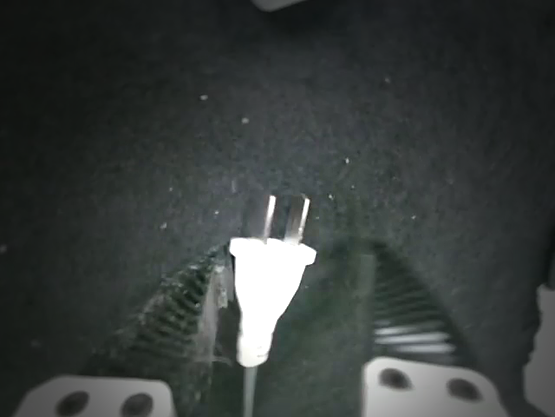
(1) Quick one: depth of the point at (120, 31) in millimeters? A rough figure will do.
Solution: 91 millimetres
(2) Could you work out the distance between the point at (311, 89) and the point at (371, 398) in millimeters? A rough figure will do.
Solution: 75 millimetres
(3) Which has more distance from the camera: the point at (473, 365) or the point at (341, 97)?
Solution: the point at (341, 97)
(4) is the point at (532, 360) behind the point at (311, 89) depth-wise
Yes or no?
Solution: yes
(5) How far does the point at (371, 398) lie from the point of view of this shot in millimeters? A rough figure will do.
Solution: 72 millimetres
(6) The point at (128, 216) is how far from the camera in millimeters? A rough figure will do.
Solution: 106 millimetres
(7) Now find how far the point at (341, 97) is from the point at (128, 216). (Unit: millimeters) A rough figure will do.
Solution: 67 millimetres
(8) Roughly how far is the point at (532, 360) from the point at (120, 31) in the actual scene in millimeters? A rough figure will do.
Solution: 200 millimetres
